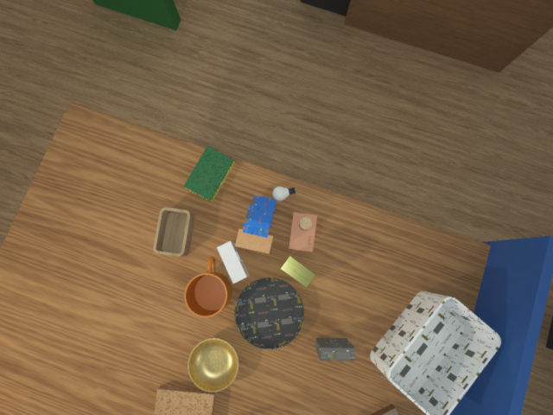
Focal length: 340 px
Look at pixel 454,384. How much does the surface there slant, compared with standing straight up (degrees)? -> 0 deg
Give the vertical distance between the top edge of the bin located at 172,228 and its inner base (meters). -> 0.041 m
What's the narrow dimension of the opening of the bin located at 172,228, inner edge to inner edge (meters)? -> 0.058 m
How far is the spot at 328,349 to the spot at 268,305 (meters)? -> 0.169 m
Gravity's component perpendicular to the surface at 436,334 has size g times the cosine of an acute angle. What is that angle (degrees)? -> 0 deg
